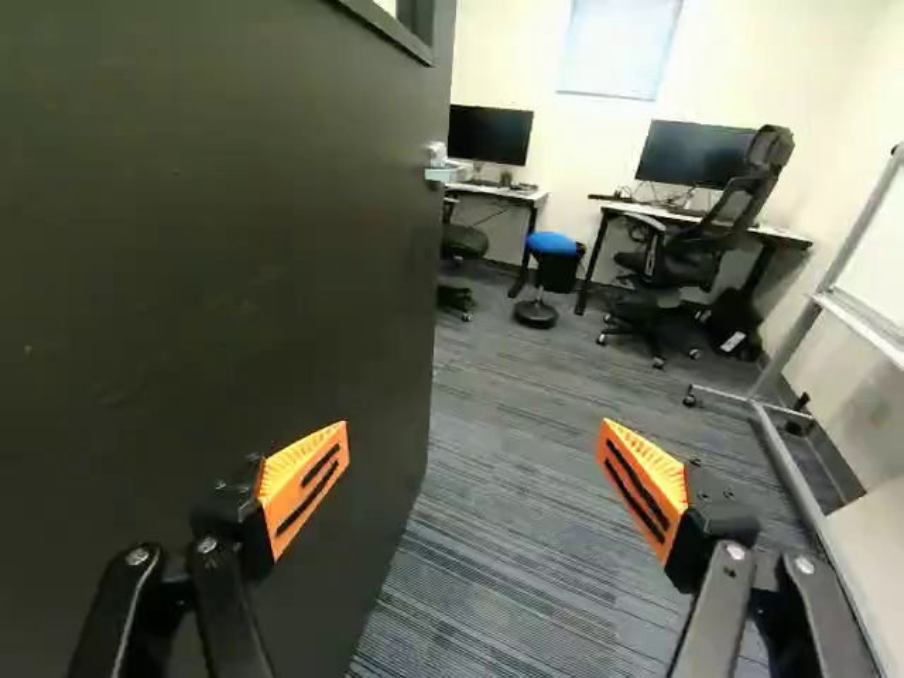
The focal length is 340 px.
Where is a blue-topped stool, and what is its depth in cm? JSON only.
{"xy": [557, 253], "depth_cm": 205.4}
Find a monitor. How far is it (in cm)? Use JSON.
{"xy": [490, 134], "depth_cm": 260.8}
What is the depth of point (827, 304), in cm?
126.8
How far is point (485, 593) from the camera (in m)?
0.92
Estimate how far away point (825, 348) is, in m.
1.65
